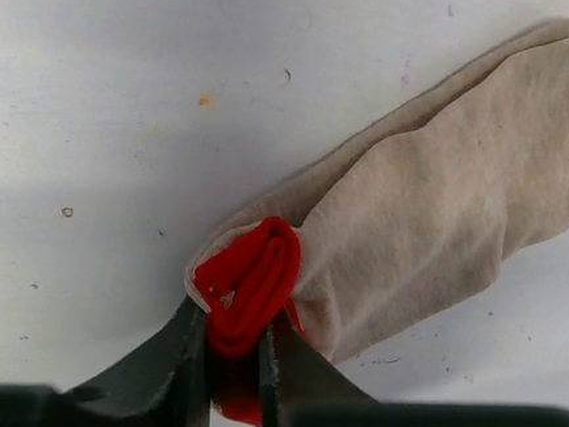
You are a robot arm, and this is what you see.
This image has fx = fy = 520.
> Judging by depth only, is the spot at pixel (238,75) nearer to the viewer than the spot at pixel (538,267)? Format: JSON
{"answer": true}
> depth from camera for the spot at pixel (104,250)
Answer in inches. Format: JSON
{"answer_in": 5}
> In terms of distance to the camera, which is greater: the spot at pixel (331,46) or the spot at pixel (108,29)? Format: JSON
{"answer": "spot at pixel (331,46)"}
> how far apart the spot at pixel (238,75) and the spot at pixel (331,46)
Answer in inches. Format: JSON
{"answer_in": 1}
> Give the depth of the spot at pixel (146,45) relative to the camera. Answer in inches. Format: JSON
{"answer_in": 5}
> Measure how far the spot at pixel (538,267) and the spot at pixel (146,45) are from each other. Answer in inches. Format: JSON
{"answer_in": 7}
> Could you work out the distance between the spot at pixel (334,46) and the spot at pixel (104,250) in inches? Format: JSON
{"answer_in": 3}
